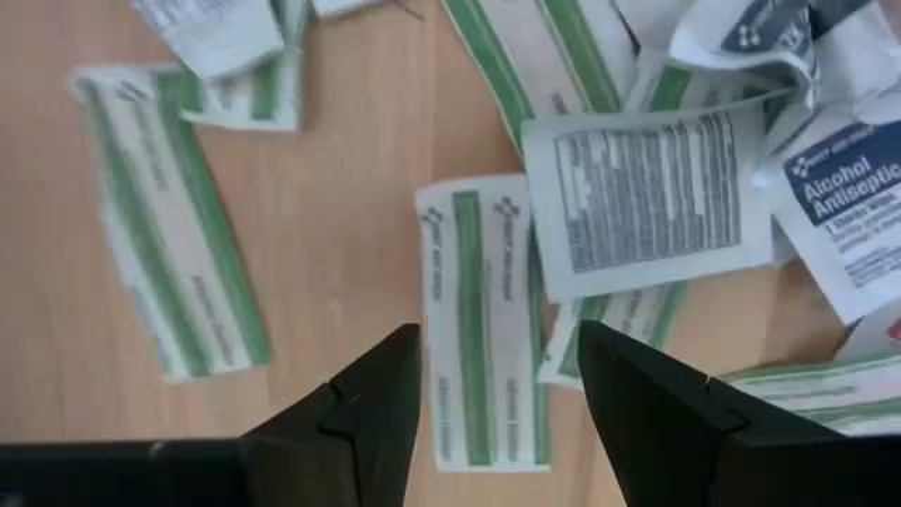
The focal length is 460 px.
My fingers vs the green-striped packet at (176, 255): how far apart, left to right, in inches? left by 3.5in
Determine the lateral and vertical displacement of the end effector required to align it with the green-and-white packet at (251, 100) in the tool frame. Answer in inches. left by 2.3in, then up by 2.1in
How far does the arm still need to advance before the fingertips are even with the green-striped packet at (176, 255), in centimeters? 2.3cm
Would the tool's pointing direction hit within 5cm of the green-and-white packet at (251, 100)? no
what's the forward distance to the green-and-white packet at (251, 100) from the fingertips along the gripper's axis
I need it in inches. 0.8in
